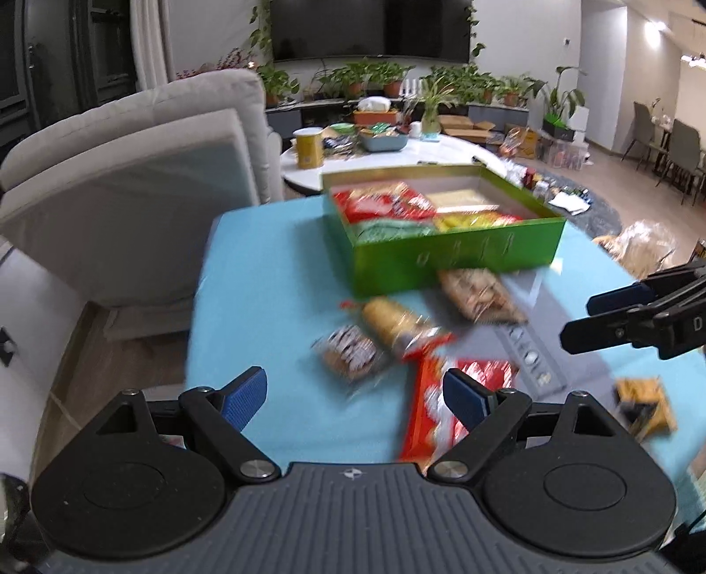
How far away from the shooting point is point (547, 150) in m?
2.225

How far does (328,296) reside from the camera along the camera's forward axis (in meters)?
0.346

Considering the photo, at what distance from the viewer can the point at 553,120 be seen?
2.110 metres

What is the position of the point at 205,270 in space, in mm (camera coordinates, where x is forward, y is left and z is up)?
(386, 184, 32)

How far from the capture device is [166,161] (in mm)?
397

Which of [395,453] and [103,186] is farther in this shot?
[103,186]

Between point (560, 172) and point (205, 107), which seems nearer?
point (205, 107)

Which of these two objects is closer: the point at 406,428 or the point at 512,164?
the point at 406,428

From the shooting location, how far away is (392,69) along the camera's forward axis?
200.9cm

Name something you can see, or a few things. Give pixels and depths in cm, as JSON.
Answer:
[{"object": "grey sofa", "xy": [133, 177], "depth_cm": 39.6}, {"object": "yellow roll packet", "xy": [397, 328], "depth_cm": 26.6}, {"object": "red packet", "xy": [435, 411], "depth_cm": 21.3}, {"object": "yellow can", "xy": [308, 148], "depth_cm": 88.6}, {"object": "white round table", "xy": [442, 153], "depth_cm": 104.2}, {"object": "small striped packet", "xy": [351, 353], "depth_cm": 25.7}]

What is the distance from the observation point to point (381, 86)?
2.114 meters

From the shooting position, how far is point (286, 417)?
0.788ft

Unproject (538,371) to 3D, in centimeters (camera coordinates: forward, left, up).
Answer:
(26.0, -16.7, -6.8)

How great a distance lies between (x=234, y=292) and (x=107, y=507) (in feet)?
1.084

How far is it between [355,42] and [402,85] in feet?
1.630

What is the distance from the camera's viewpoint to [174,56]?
164.0 centimetres

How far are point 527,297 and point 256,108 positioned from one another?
1.724 ft

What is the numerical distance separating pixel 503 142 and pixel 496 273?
8.152ft
